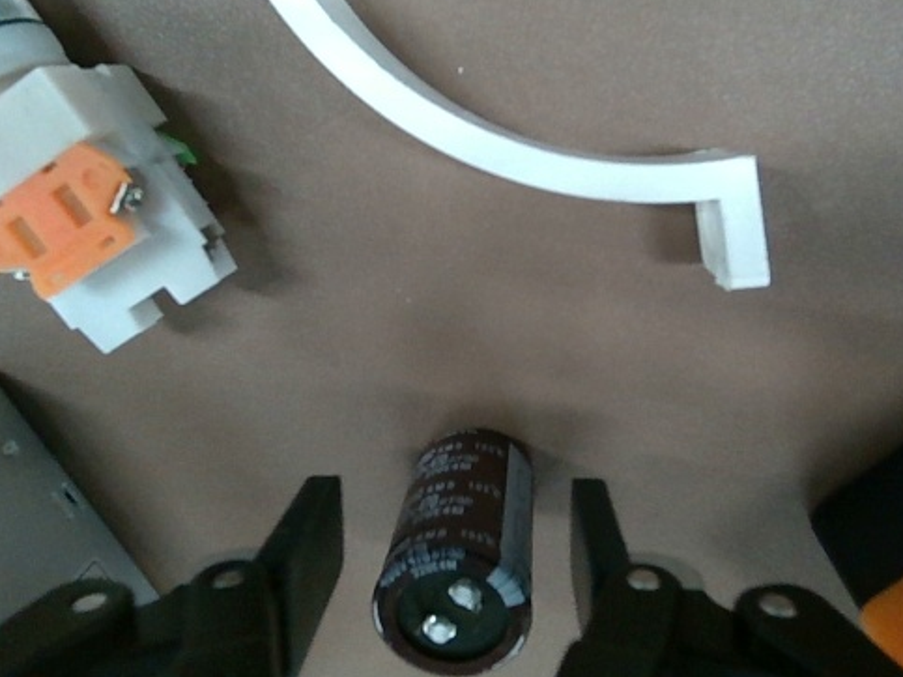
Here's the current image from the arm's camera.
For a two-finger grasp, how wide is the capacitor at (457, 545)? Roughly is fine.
Approx. 28 mm.
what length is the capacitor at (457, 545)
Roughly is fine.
Approx. 49 mm.
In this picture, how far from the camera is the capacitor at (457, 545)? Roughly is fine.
Approx. 133 mm.
